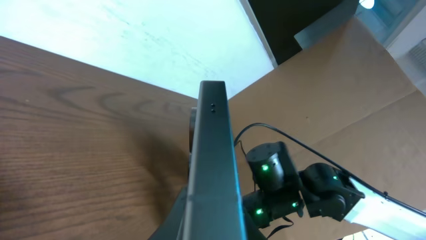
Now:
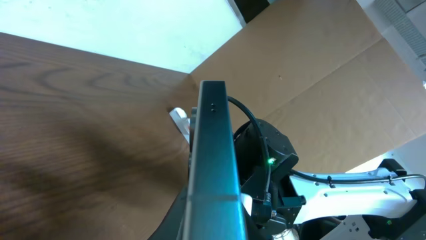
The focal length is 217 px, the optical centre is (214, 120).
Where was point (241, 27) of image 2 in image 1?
[272, 68]
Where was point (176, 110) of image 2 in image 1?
hidden
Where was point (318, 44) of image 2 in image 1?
[348, 90]
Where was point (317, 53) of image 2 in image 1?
[347, 98]
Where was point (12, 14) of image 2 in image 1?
[91, 48]
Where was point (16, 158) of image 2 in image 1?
[76, 165]
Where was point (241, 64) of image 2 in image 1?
[269, 102]
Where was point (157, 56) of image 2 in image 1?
[193, 88]
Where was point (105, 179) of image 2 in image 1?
[139, 195]
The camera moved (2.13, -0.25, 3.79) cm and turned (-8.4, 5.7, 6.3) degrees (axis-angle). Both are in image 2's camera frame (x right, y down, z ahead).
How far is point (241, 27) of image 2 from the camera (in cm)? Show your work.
In image 1: (272, 68)
Lens distortion: small
Without the rotation = (272, 68) rotated by (8.4, -5.7, -6.3) degrees = (244, 29)
Parallax in x = 244 − 241 = 3 px, too small to triangulate
Estimated depth ≈ 104.9 cm
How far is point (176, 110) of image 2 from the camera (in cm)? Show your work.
In image 1: hidden, so can't triangulate
Estimated depth ≈ 74.4 cm
